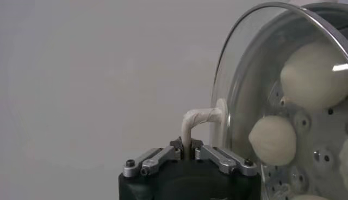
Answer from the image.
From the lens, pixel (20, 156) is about 474 mm away.
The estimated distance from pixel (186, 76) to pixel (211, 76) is 64 mm.
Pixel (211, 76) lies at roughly 458 mm from the camera.
